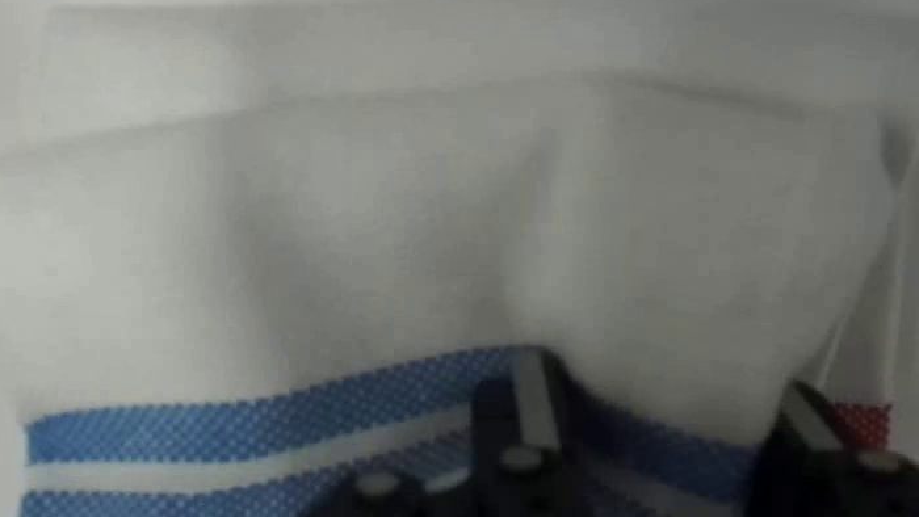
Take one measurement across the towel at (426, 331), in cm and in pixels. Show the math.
Real span ≈ 16.6 cm
Edge pixels: (11, 393), (892, 262)
Span in pixels = sqrt((892 - 11)^2 + (393 - 262)^2) = 891 px
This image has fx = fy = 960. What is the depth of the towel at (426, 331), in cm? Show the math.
Distance from the camera = focal length * real span / span in pixels = 960 * 16.6 / 891 = 17.9 cm
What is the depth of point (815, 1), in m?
0.164
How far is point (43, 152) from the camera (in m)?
0.172
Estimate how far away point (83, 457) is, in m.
0.180
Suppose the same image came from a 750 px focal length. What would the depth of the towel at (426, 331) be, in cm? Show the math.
Distance from the camera = focal length * real span / span in pixels = 750 * 16.6 / 891 = 14.0 cm
